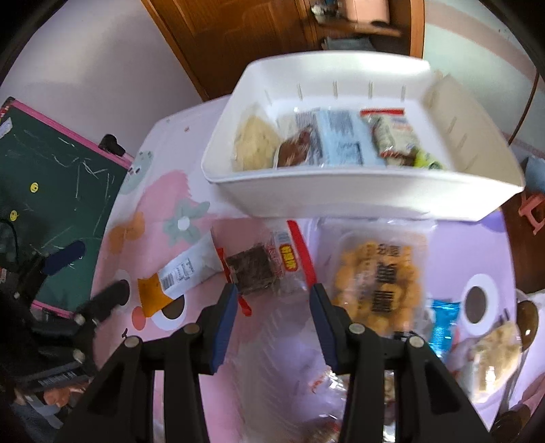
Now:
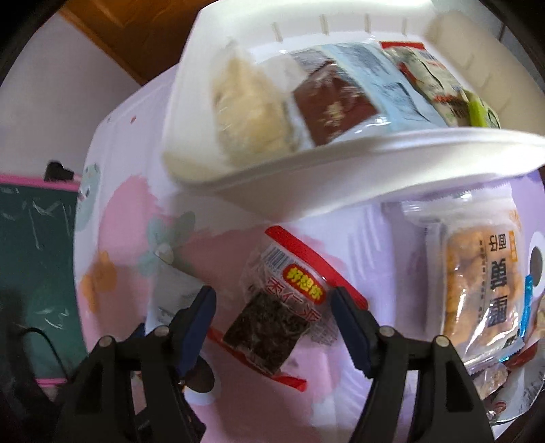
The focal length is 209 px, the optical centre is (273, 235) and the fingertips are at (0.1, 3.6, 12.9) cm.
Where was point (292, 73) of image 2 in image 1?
[292, 128]
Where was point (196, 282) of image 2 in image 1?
[197, 242]
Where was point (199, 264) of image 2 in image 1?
[203, 233]
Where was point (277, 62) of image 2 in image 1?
[287, 118]
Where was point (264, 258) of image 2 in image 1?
[243, 237]
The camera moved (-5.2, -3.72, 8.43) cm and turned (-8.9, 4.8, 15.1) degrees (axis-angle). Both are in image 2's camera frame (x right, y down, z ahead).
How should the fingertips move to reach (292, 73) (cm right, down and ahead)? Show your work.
Same point in image 1: (292, 128)
Lens distortion: too large to triangulate
Depth by eye ≈ 13.0 cm
Right of the camera ≈ 1.5 cm
Down from the camera ≈ -13.0 cm
Offset = (right, down, depth) − fingertips = (1.5, -13.0, 13.0) − (0.1, 3.6, 12.9) = (1.4, -16.6, 0.1) cm
Would the fingertips close on that exact spot? no
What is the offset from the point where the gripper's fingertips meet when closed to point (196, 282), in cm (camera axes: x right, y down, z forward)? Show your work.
Same point in image 1: (197, 242)
Lens distortion: small
Without the rotation = (197, 242) rotated by (8.9, -4.8, -15.1) degrees = (177, 232)
Disparity in y = 232 − 282 = -50 px
Pixels from centre = 232 − 235 = -3 px
Depth = (focal length × move down − pixels from centre × move ahead) / disparity = (209 × (-3.72) − (-3) × 8.43) / (-50) = (-777.48 − (-25.29)) / (-50) = -752.19 / (-50) = 15.0 cm
Right of the camera ≈ -5.9 cm
Down from the camera ≈ 3.6 cm
Offset = (right, down, depth) − fingertips = (-5.9, 3.6, 15.0) − (0.1, 3.6, 12.9) = (-6.0, 0.0, 2.1) cm
Would the fingertips close on that exact spot? no
